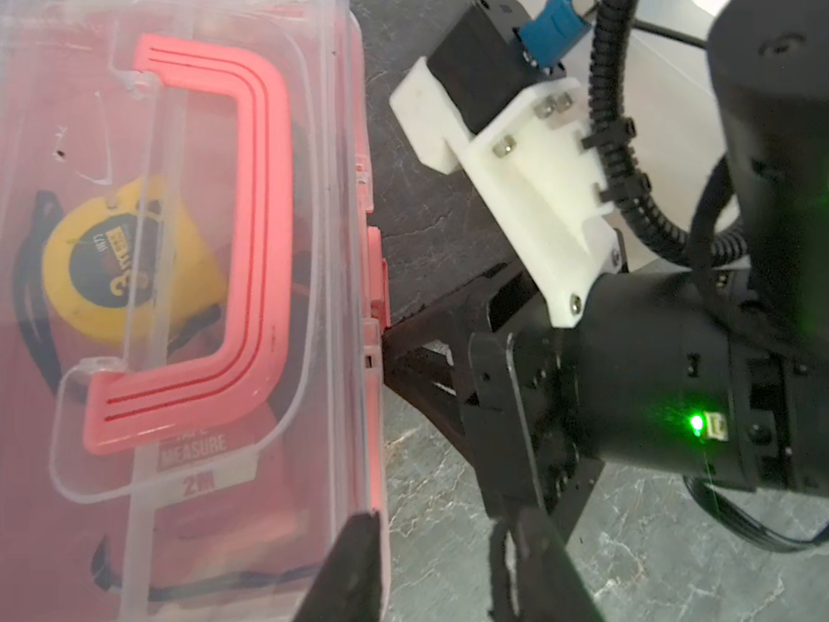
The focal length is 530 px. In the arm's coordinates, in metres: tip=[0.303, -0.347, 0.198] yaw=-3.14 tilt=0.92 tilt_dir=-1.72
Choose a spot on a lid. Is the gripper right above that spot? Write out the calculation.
Lid: at (88, 458)
Where the gripper would land: (362, 520)
Error right in the picture ≈ -0.075 m
Error up in the picture ≈ 0.015 m
Picture right, in the arm's axes = (cos(yaw), sin(yaw)) = (cos(-3.14), sin(-3.14)) = (-1.000, -0.002)
Picture up, in the arm's axes = (-sin(yaw), cos(yaw)) = (0.002, -1.000)
Move = error right × picture right + error up × picture up = -0.075 × (-1.000, -0.002) + 0.015 × (0.002, -1.000) = (0.075, -0.015) m
Goal = tip + move = (0.303, -0.347) + (0.075, -0.015) = (0.378, -0.362) m
Distance to move = √(0.075² + (-0.015)²) = 0.076 m
Lined up (within 0.02 m)? 0.076 ≥ 0.02, so no
